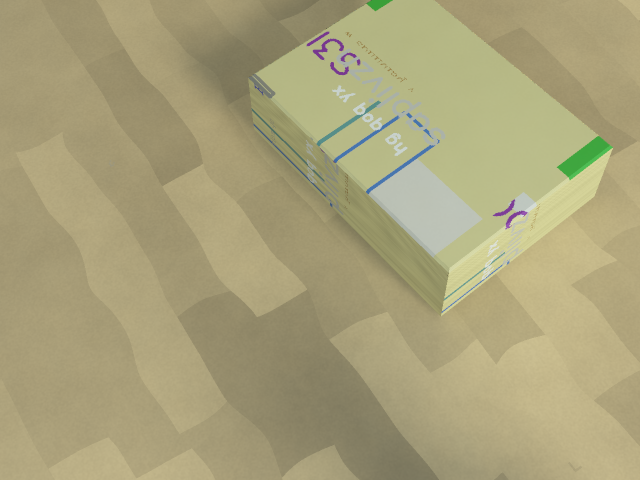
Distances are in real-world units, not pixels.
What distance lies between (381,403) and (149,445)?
0.215 feet

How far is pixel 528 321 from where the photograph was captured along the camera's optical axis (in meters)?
0.301

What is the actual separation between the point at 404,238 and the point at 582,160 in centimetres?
5.7

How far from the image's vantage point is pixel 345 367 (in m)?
0.294

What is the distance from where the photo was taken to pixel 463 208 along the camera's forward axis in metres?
0.289

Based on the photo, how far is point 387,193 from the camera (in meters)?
0.292

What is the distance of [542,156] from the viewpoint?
298mm

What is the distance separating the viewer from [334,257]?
1.028 ft

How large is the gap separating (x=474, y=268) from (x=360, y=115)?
57mm

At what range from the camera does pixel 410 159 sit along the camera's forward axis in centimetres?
29.8

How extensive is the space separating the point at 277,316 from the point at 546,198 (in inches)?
3.35

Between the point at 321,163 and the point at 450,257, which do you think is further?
the point at 321,163

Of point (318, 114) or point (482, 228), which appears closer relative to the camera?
point (482, 228)

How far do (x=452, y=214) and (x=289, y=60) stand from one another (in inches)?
2.90

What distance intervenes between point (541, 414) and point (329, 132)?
0.101 meters

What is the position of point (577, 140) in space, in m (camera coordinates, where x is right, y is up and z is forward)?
(0.075, 0.029, 0.301)

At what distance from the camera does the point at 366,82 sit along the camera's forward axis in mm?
313

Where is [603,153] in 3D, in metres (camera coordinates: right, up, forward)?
(0.082, 0.025, 0.299)

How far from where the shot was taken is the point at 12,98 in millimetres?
347

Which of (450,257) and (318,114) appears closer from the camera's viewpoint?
(450,257)

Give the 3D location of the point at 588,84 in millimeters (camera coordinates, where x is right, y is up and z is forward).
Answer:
(91, 52, 347)
